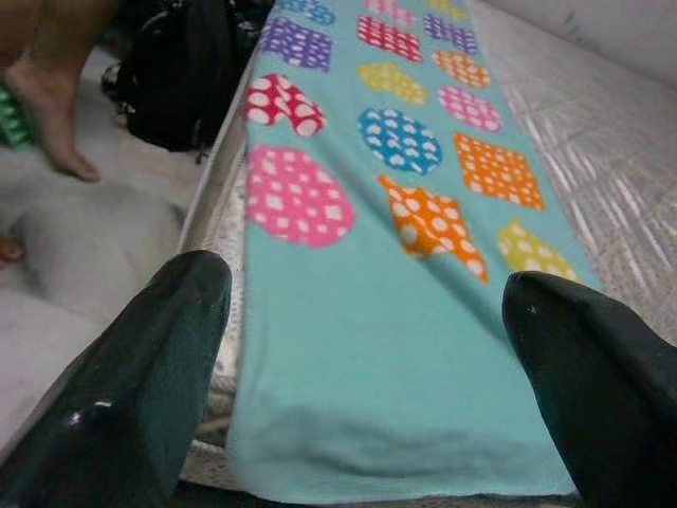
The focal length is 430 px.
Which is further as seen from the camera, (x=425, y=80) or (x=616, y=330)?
(x=425, y=80)

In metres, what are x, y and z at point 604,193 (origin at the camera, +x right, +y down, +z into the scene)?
(0.448, -0.101, 0.723)

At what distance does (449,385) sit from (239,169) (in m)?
0.289

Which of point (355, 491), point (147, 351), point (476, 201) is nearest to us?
point (147, 351)

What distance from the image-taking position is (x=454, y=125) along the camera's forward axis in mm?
672

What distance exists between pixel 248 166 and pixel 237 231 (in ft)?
0.284

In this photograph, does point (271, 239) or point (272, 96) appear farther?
point (272, 96)

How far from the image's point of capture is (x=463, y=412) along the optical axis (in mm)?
344

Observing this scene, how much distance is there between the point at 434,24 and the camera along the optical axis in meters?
0.946

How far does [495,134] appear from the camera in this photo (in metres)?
0.704

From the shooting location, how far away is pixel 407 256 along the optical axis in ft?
1.428

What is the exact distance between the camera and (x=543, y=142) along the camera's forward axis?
2.519 ft

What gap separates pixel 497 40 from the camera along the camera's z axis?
1.062 meters

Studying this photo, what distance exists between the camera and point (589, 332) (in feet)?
0.229

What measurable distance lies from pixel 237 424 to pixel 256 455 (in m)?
0.027

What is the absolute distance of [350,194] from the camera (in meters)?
0.467

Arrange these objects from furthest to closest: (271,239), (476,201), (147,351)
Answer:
(476,201), (271,239), (147,351)

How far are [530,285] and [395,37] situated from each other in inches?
33.15

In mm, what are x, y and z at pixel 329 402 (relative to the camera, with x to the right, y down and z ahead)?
(-10, 110, 310)

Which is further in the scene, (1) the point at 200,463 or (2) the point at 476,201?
(2) the point at 476,201

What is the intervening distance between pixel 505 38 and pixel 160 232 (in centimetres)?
97.7

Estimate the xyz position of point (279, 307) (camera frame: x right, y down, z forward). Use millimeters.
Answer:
(-51, 45, 345)

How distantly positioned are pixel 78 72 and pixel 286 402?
0.801 m
